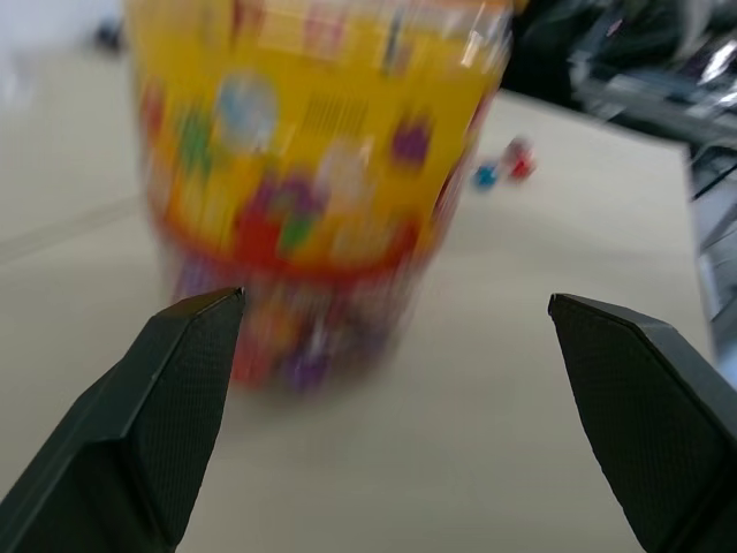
1. Depth to pixel 394,248, please. [cm] Just the number.
16.3
2. How far off is pixel 305,358 from pixel 568,322, in cm? Just the number.
12.6
3. Depth estimate for pixel 198,333, please. [cm] Just the number.
7.5
4. How far off is pixel 583,391 from whoever took this picture, in cm? Just the number.
8.7
5. Depth reading at pixel 592,327, in cm? Just the number.
8.5
6. From the camera's point of view, is pixel 305,358 or pixel 700,287 farther away?
pixel 700,287
